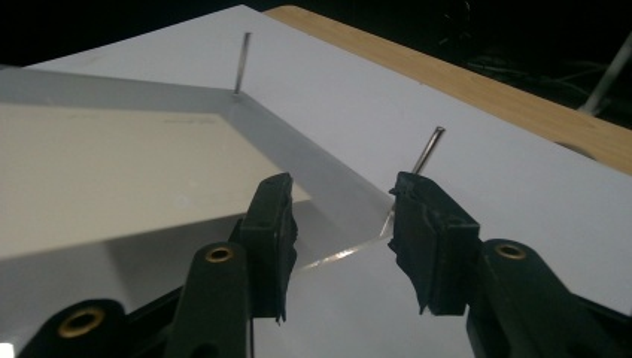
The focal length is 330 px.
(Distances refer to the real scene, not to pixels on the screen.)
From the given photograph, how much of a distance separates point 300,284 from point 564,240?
0.578ft

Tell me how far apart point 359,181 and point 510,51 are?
1785 mm

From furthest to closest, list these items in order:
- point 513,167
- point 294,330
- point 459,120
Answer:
point 459,120, point 513,167, point 294,330

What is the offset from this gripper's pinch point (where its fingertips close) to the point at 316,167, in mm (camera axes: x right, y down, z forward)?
(-8, -16, 159)

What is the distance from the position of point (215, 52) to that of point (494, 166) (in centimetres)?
37.5

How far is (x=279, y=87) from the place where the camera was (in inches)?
14.63

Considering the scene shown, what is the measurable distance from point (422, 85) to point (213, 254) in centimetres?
34.4

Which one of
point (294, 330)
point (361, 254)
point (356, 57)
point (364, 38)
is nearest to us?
point (294, 330)

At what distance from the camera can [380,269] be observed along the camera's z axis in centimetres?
20.4

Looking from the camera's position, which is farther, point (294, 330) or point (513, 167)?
point (513, 167)

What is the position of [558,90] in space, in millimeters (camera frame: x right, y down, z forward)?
(1145, -417, 1516)

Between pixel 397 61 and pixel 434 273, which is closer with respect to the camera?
pixel 434 273

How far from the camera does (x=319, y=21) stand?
21.96 inches

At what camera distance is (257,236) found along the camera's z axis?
0.071 meters

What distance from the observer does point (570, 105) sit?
1.435 meters

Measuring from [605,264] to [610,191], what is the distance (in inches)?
2.91

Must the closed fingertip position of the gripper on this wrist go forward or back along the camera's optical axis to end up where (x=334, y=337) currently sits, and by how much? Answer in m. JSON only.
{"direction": "forward", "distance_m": 0.064}

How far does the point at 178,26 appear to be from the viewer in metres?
0.524

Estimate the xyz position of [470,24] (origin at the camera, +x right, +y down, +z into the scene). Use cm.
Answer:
(78.7, -78.3, 163.6)

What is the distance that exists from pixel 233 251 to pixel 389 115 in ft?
0.919

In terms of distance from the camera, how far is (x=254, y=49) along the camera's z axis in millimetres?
446

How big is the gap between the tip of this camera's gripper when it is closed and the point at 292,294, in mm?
106

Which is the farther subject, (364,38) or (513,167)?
(364,38)

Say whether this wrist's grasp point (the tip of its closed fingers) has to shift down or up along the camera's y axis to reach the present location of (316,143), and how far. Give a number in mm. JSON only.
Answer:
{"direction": "up", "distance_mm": 38}

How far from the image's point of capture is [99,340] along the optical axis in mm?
50

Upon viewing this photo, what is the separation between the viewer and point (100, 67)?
42.9 cm

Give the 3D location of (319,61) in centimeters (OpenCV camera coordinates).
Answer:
(0.6, -14.9, 41.3)
